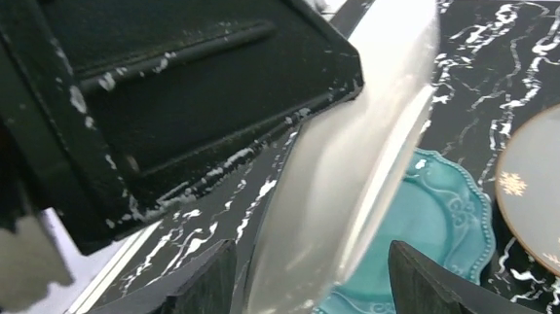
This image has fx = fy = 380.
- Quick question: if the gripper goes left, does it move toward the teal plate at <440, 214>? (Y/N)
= N
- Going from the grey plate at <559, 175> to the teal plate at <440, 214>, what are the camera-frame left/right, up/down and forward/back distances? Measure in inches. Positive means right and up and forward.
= -3.9, -1.4, 1.0
